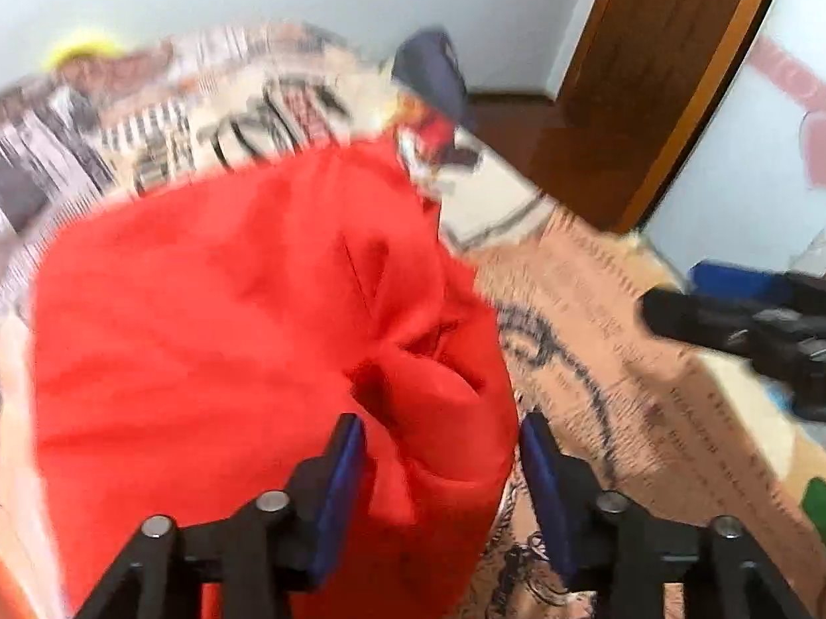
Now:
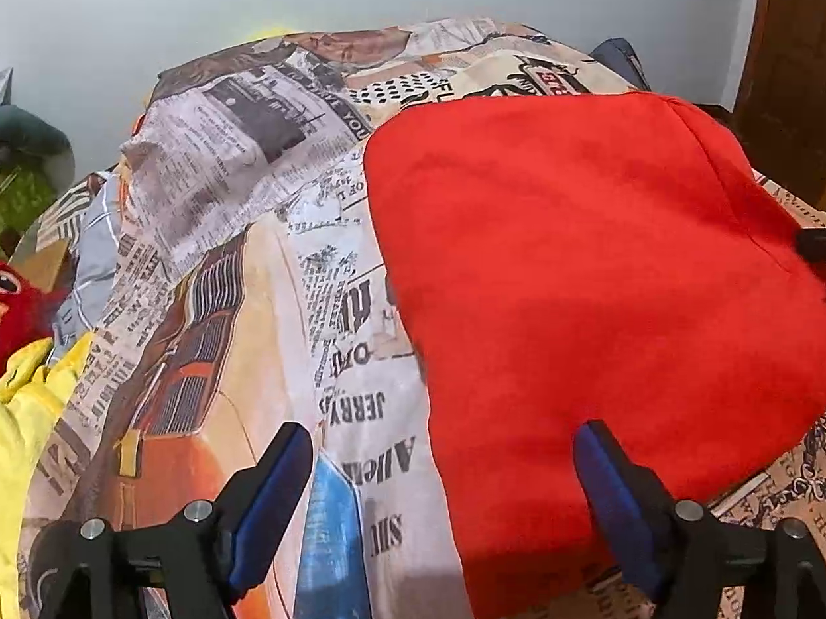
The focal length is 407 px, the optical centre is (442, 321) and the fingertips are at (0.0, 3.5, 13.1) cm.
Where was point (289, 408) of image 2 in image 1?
[41, 521]
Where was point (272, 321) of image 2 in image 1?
[23, 429]
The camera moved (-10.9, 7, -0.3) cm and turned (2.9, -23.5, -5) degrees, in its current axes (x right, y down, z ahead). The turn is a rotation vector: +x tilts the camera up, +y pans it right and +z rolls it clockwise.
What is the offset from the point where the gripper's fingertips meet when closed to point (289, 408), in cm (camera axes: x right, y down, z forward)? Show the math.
Same point in image 1: (41, 521)
Lens distortion: too large to triangulate
Depth by eye ≈ 23.8 cm
Right of the camera ≈ -9.6 cm
Down from the camera ≈ 5.4 cm
Offset = (right, down, depth) − fingertips = (-9.6, 5.4, 23.8) − (0.0, 3.5, 13.1) = (-9.6, 1.9, 10.7) cm
Would the fingertips close on that exact spot? no
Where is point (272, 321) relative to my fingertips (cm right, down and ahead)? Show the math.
Same point in image 1: (23, 429)
Lens distortion: too large to triangulate
Depth by eye ≈ 28.7 cm
Right of the camera ≈ -12.8 cm
Down from the camera ≈ 0.0 cm
Offset = (right, down, depth) − fingertips = (-12.8, 0.0, 28.7) − (0.0, 3.5, 13.1) = (-12.8, -3.5, 15.6) cm
Would the fingertips close on that exact spot? no
